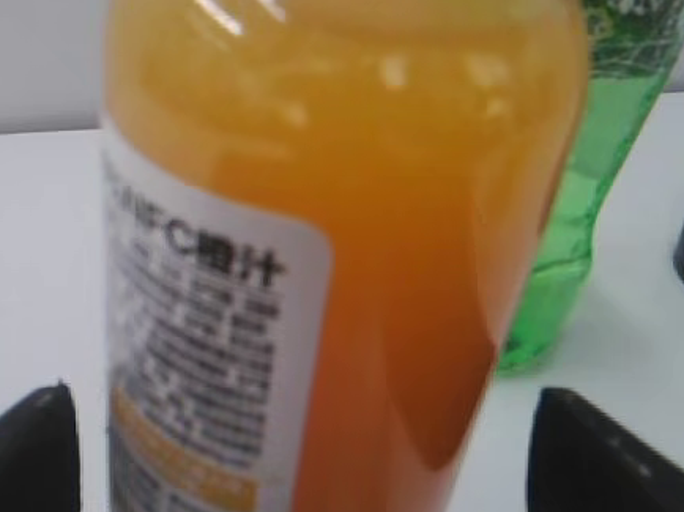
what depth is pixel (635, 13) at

16.4 centimeters, roughly.

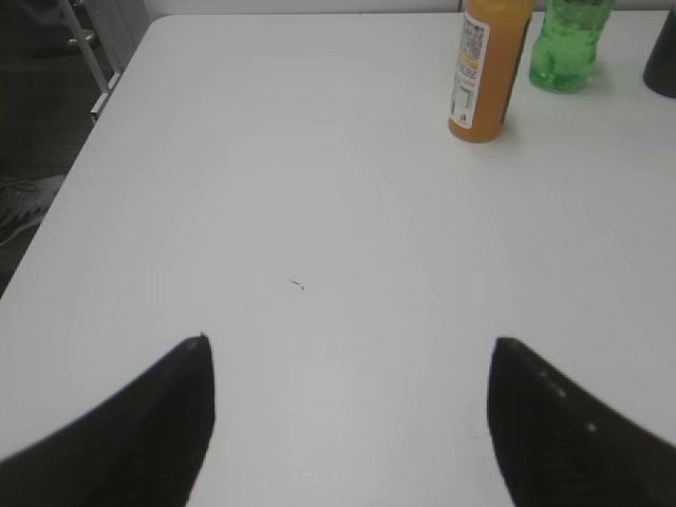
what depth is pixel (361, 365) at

31.7 centimeters, roughly.

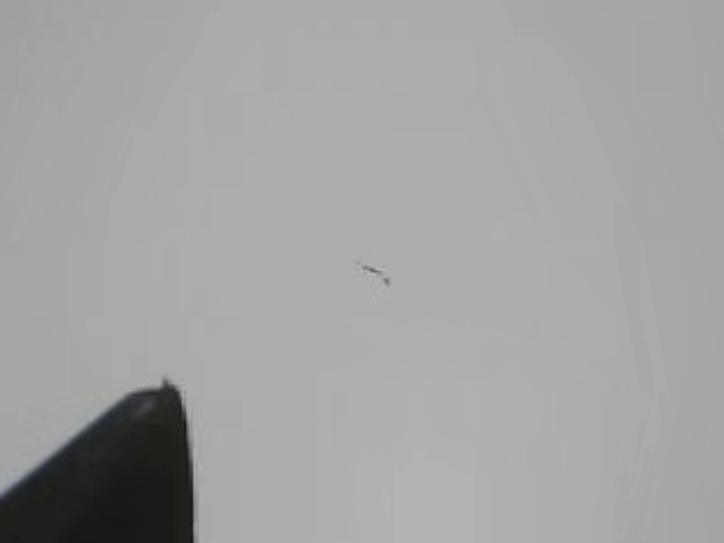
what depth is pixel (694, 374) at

32.8 centimeters, roughly.

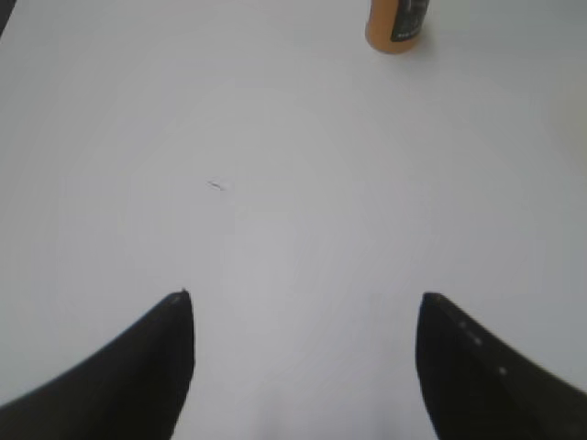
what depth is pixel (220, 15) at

46.4 centimeters, roughly.

